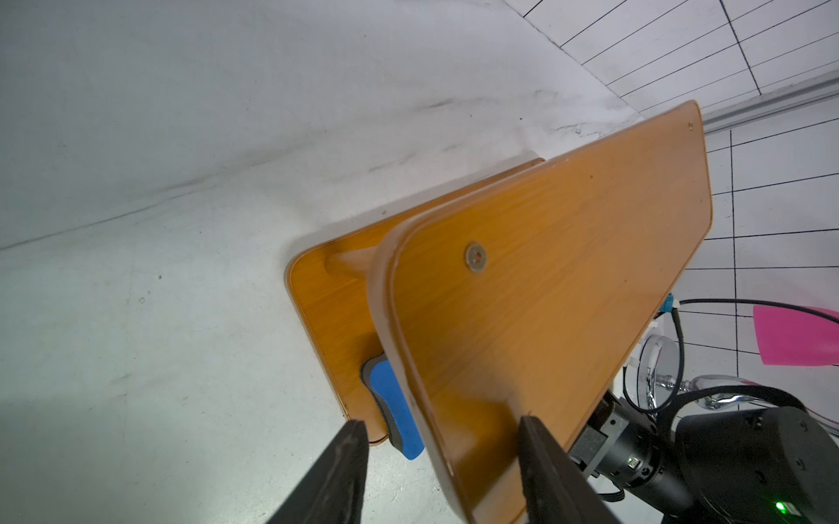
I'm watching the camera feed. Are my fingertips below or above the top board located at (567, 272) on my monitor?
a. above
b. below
b. below
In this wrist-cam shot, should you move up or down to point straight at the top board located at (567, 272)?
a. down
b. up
b. up
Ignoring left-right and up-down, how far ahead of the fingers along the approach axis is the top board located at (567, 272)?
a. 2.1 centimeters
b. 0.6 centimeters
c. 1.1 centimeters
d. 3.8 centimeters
d. 3.8 centimeters
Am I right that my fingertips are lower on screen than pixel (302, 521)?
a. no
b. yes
a. no
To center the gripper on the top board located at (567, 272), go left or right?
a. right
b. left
a. right
